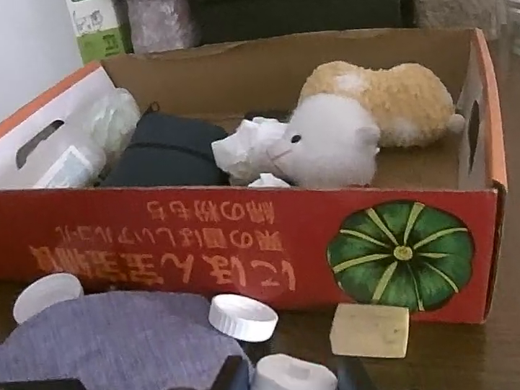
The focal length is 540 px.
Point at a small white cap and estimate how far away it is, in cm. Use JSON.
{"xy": [246, 319], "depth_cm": 23.4}
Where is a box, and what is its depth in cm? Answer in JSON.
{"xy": [278, 247], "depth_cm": 22.8}
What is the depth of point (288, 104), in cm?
43.7
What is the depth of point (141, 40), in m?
0.696
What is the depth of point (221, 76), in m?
0.436
